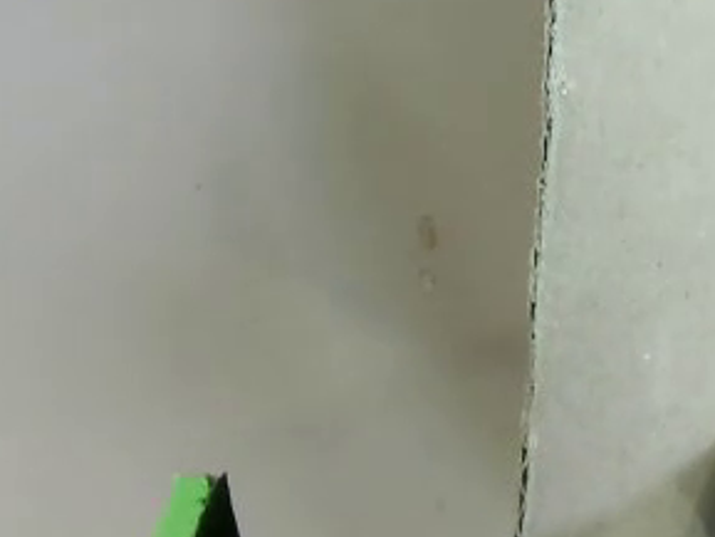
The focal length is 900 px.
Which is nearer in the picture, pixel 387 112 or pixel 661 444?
pixel 661 444

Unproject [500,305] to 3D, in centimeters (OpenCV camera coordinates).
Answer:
(4.5, 1.2, 28.2)

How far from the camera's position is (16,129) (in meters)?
0.27

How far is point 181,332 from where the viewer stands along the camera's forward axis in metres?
0.28

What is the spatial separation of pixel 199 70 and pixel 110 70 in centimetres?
2.8

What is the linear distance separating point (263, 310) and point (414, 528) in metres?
0.09

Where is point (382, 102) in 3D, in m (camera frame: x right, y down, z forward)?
(0.007, -0.050, 0.269)

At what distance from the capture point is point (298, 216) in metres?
0.28

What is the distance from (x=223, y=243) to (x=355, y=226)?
0.135ft

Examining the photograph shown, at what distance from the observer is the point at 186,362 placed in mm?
285

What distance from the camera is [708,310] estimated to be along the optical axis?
136 millimetres

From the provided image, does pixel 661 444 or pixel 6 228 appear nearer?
pixel 661 444

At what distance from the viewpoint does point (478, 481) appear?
0.29m

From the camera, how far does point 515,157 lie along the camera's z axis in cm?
27.2

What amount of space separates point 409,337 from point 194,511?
6.41 inches

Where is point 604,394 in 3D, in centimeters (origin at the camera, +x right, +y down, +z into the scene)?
(3.7, 1.9, 13.1)

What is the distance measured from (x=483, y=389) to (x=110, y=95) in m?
0.15

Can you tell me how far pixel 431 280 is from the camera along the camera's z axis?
0.918 feet

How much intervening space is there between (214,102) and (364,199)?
5.5 centimetres

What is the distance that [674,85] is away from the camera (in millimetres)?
126

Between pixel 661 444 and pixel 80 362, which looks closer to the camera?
pixel 661 444
